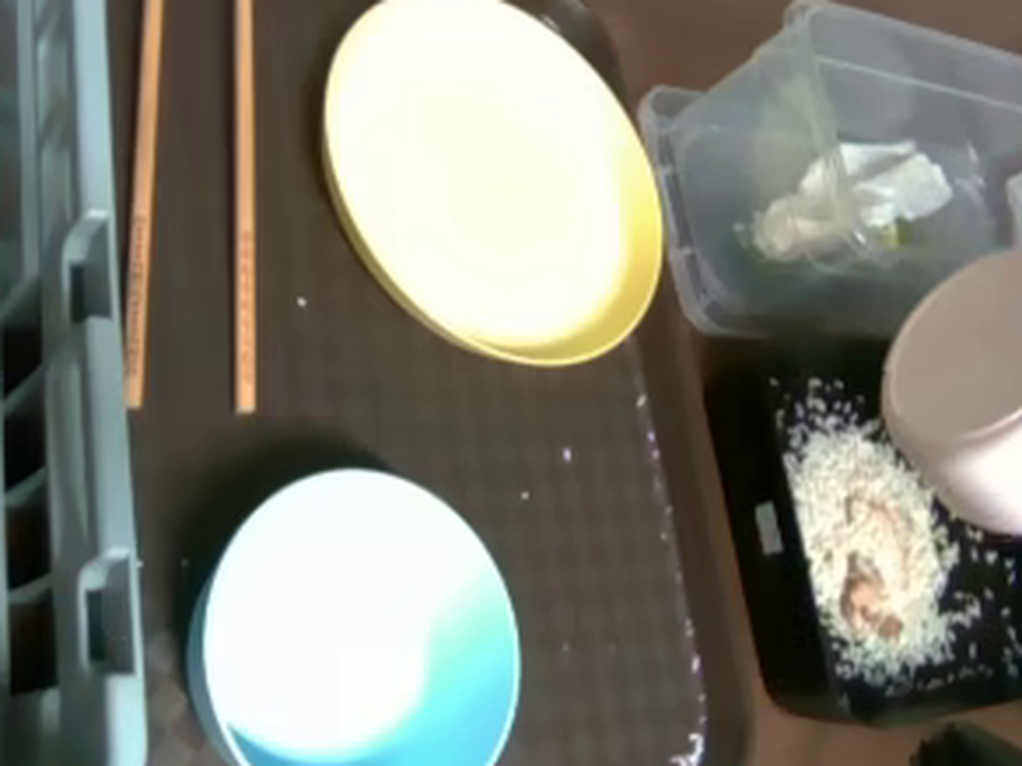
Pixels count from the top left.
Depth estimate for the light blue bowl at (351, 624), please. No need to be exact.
approx. 17 inches

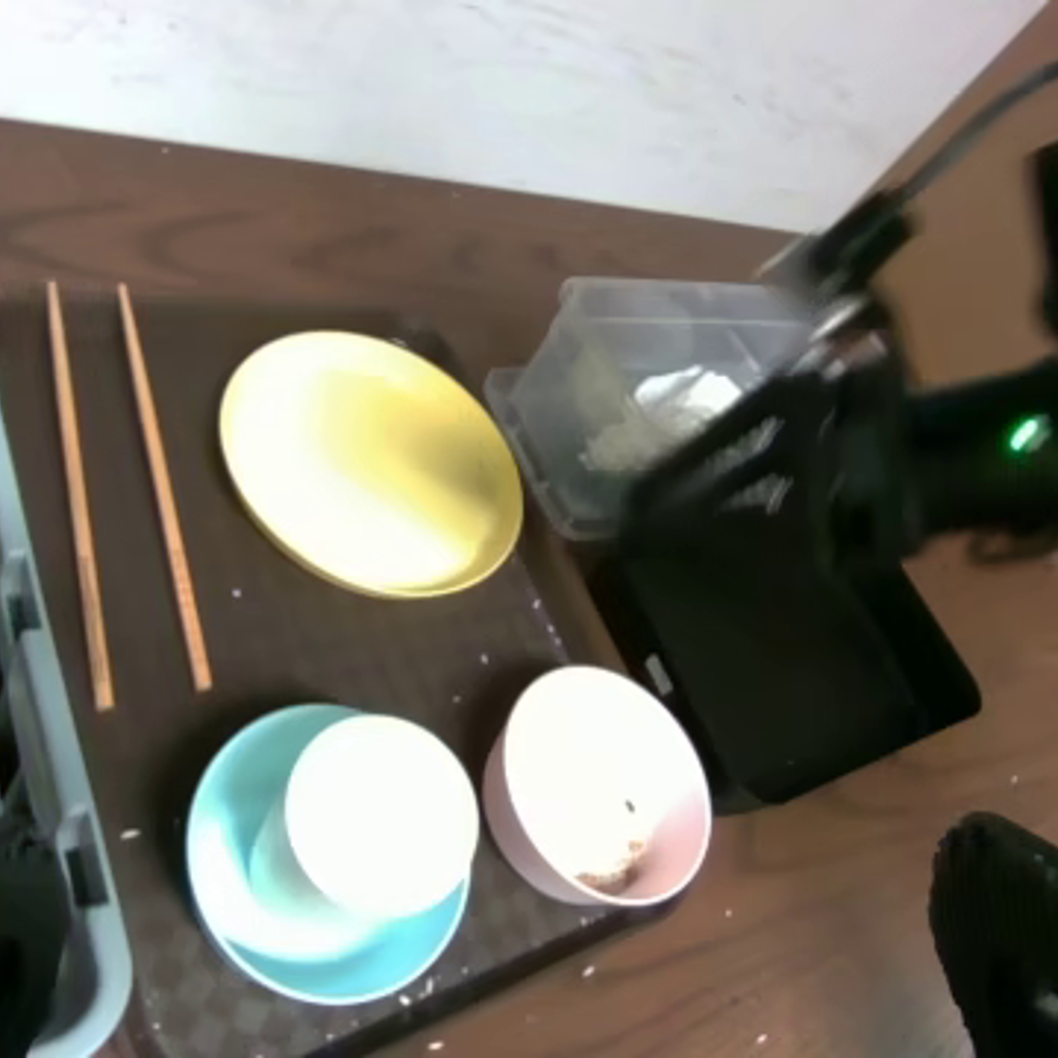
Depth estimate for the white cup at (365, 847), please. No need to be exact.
approx. 14 inches

